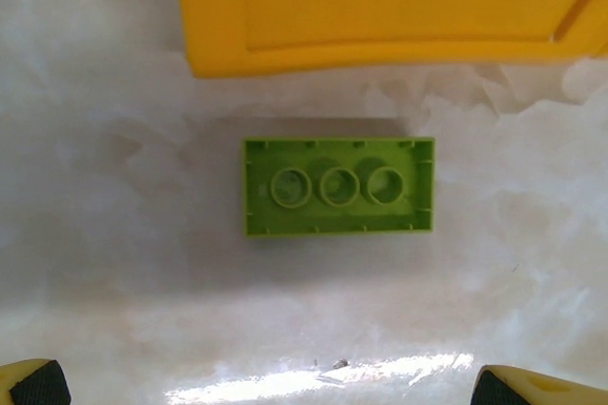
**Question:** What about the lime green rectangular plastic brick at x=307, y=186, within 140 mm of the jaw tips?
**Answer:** yes

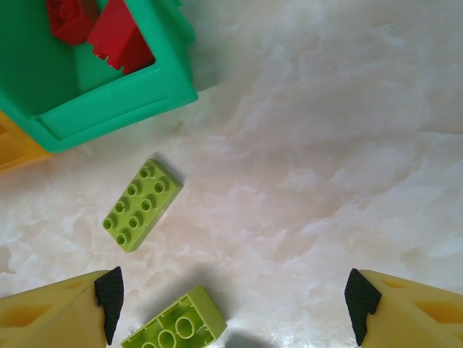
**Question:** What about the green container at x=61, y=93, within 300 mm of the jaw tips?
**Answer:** yes

